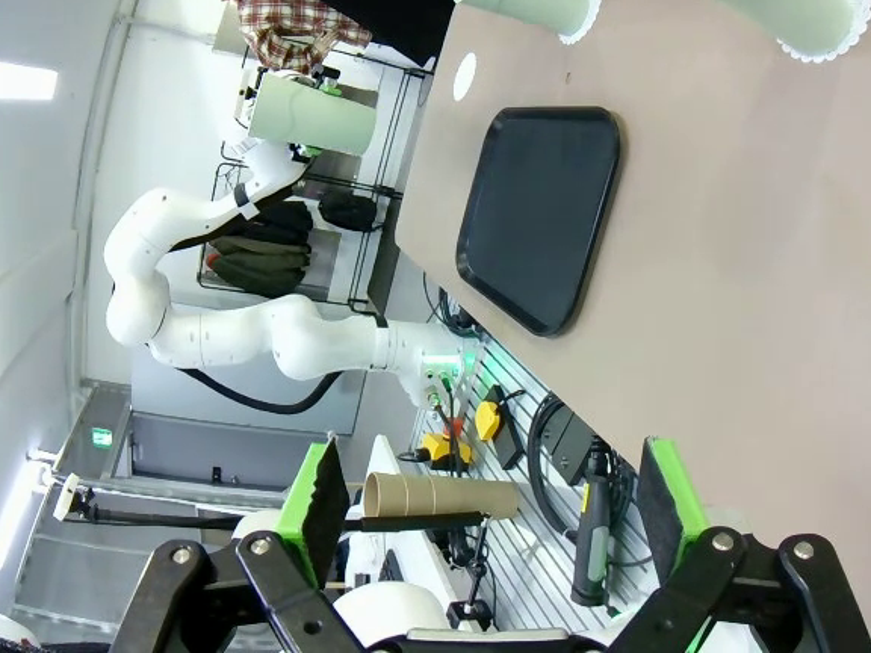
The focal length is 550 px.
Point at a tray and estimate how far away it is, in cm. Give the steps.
Location: (539, 216)
Endpoints: (510, 314), (565, 108)
Apparent size = sqrt((565 - 510)**2 + (314 - 108)**2) = 213 px
True size ~ 26.4 cm
Distance = focal length * true size / apparent size = 550 * 26.4 / 213 = 68.2 cm
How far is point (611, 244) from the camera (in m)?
0.535
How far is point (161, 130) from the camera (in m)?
3.614
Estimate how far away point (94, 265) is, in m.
3.716
